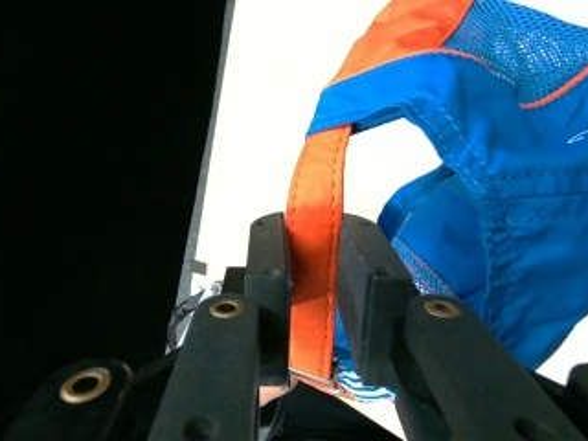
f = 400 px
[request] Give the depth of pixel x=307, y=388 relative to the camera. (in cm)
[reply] 58.9 centimeters
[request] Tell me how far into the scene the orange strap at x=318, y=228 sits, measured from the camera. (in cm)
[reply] 10.9 centimeters
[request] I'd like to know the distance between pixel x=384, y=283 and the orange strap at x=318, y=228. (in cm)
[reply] 3.4 centimeters
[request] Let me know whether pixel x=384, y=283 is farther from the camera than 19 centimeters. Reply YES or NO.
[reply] NO
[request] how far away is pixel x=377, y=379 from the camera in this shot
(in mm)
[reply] 84 millimeters
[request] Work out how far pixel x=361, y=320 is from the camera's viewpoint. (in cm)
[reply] 8.3 centimeters
